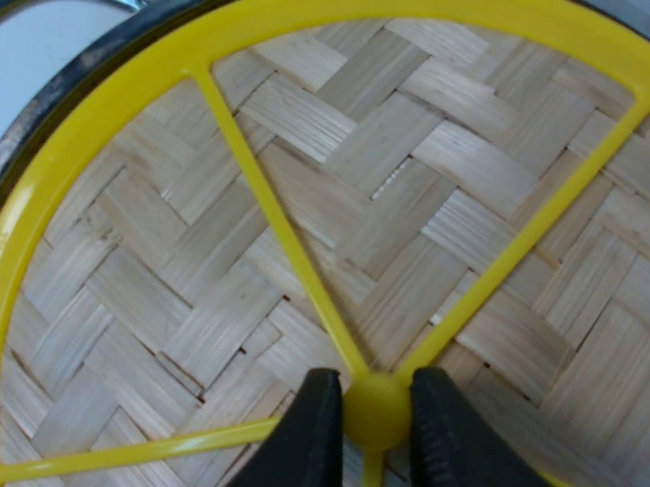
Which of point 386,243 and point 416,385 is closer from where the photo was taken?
point 416,385

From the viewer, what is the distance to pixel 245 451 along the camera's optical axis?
123 millimetres

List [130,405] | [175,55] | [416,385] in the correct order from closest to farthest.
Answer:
[416,385] → [130,405] → [175,55]

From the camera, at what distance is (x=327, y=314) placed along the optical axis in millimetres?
132

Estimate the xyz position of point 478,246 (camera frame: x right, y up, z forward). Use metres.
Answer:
(0.034, -0.001, 0.133)

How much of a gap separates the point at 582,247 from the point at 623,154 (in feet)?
0.081

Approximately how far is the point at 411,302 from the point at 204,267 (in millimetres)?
47

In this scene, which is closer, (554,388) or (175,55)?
(554,388)

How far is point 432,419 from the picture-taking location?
0.307 feet

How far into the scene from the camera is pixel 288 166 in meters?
0.146

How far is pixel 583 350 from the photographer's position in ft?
0.403

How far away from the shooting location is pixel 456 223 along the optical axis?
135mm

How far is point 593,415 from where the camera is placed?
0.386 feet

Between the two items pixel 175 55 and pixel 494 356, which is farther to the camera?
pixel 175 55

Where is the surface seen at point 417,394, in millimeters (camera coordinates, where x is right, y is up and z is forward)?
(16, -26, 104)

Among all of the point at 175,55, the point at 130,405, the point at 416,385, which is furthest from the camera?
the point at 175,55

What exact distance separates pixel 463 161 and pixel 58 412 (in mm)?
104

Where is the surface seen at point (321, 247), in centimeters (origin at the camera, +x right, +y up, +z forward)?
(-0.1, -0.1, 13.8)

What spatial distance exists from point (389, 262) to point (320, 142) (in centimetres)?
3.4

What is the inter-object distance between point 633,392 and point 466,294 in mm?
38

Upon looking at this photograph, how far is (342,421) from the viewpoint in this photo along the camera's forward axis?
11.2 centimetres

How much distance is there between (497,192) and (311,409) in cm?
6.8

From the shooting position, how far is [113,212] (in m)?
0.148
